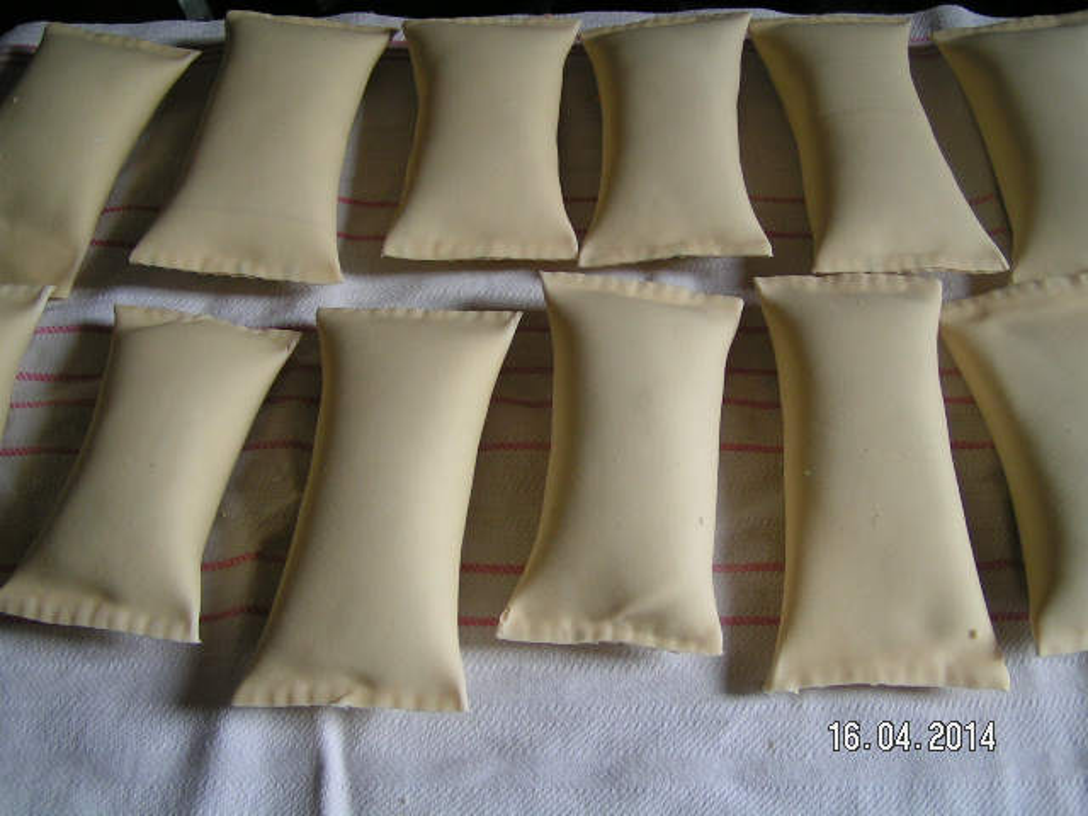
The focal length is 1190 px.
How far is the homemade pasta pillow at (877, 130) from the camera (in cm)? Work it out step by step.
Edge pixels: (845, 16), (913, 272)
Actual size ≈ 12.5 cm
Apparent size = √((913 − 845)² + (272 − 16)²) = 265 px
Distance = focal length × actual size / apparent size = 1190 × 12.5 / 265 = 56.1 cm
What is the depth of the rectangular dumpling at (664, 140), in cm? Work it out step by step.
Edge pixels: (675, 15), (675, 258)
Actual size ≈ 11.4 cm
Apparent size = 258 − 15 = 243 px
Distance = focal length × actual size / apparent size = 1190 × 11.4 / 243 = 55.8 cm
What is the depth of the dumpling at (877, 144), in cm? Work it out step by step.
Edge pixels: (845, 16), (913, 272)
Actual size ≈ 12.5 cm
Apparent size = √((913 − 845)² + (272 − 16)²) = 265 px
Distance = focal length × actual size / apparent size = 1190 × 12.5 / 265 = 56.1 cm
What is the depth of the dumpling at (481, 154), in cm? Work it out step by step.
Edge pixels: (480, 18), (480, 259)
Actual size ≈ 11.4 cm
Apparent size = 259 − 18 = 241 px
Distance = focal length × actual size / apparent size = 1190 × 11.4 / 241 = 56.3 cm
